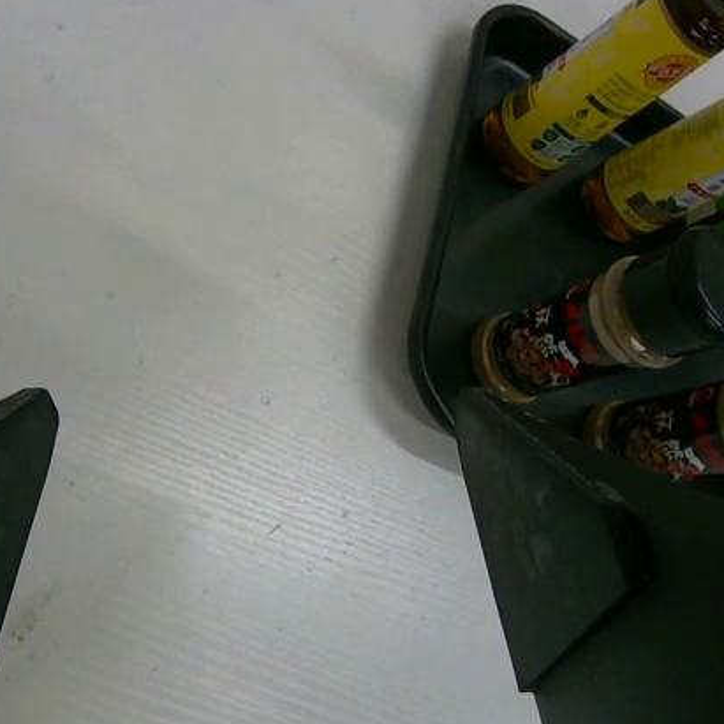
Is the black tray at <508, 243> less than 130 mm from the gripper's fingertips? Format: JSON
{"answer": false}
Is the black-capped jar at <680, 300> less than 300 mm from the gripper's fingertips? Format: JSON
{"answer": true}
